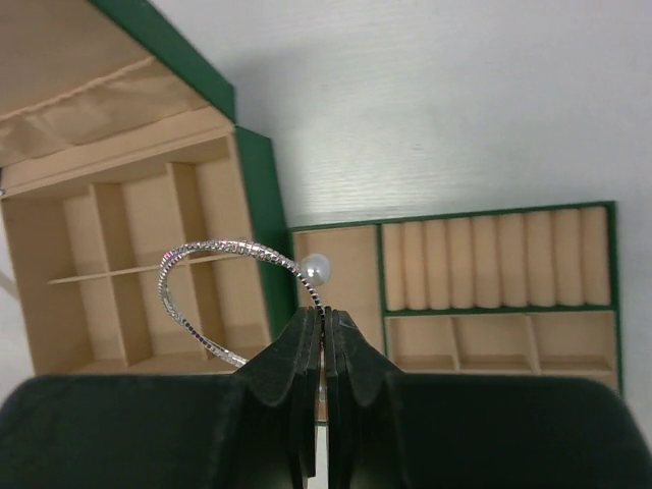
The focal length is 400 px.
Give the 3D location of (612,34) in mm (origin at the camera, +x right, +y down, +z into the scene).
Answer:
(182, -132, 250)

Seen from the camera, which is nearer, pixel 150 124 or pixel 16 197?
pixel 150 124

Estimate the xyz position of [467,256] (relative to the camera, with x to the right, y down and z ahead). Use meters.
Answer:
(0.096, 0.009, 0.268)

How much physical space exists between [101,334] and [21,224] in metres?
0.120

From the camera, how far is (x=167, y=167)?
0.310 m

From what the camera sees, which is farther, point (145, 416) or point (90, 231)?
point (90, 231)

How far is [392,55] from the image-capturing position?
0.945 ft

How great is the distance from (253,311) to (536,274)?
21.4 centimetres

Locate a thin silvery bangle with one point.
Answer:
(195,250)

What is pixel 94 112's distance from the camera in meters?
0.263

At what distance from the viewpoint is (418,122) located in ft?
0.945

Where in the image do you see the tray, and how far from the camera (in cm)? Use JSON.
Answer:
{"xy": [458, 216], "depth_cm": 26.5}

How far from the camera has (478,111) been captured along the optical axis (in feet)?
0.906

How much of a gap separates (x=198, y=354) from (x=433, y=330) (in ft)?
0.650

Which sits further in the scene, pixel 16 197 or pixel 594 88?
pixel 16 197

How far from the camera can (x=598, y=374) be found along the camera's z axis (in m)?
0.257

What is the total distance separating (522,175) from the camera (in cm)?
27.3

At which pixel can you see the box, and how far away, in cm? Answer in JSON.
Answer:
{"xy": [257, 204], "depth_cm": 27.7}

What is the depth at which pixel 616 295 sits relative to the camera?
244 millimetres

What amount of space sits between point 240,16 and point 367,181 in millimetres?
168
